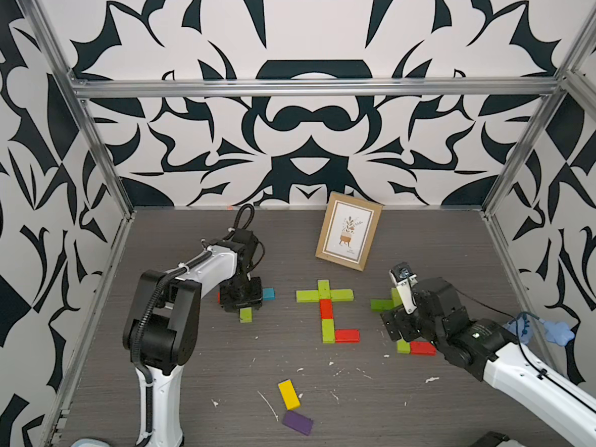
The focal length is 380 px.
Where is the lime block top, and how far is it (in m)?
(306, 296), 1.011 m
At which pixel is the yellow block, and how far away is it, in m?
(288, 392), 0.859 m
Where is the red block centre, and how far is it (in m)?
(326, 307), 1.012 m
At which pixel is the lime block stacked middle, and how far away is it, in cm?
(324, 287), 102.7 cm
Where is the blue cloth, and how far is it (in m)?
(520, 326), 0.863 m
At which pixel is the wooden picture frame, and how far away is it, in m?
(350, 228), 1.055 m
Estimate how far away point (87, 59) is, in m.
0.900
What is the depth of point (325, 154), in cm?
112.7
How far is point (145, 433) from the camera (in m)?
0.623
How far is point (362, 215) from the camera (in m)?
1.030
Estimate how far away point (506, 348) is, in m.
0.546
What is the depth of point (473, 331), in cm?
58.0
